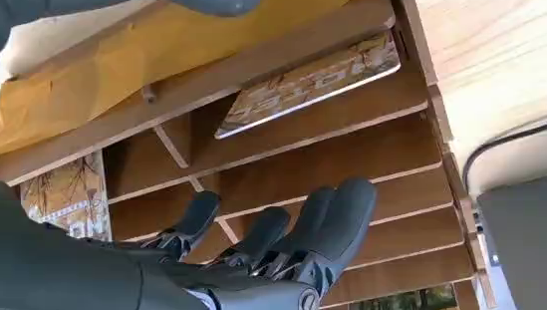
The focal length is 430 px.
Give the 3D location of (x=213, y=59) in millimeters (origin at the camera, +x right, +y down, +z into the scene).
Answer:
(-25, -40, 182)

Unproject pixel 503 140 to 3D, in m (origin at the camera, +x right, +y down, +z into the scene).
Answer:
(0.173, -0.011, 0.323)

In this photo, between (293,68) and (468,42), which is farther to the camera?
(468,42)

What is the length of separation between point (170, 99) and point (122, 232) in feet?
0.300

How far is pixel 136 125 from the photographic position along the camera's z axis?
0.181 metres

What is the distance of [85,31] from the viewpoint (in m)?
0.225

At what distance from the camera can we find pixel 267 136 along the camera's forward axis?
177 mm

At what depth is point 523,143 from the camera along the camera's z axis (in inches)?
13.03

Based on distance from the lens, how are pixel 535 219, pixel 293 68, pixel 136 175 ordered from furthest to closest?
pixel 535 219, pixel 136 175, pixel 293 68

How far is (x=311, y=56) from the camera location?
0.154m

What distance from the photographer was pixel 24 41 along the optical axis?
0.751 feet

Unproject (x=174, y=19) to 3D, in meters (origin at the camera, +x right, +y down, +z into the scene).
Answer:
(-0.046, -0.063, 0.202)

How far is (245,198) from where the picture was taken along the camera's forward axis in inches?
8.25

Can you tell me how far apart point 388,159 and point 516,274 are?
208 mm

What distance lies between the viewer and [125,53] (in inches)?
8.17

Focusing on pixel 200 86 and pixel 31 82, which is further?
pixel 31 82

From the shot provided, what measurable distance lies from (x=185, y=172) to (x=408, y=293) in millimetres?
134

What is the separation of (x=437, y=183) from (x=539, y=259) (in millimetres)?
186

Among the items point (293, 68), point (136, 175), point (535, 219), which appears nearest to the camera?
point (293, 68)

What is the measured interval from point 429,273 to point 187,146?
141 mm

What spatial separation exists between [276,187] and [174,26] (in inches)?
3.48

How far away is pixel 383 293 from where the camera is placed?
0.227 metres
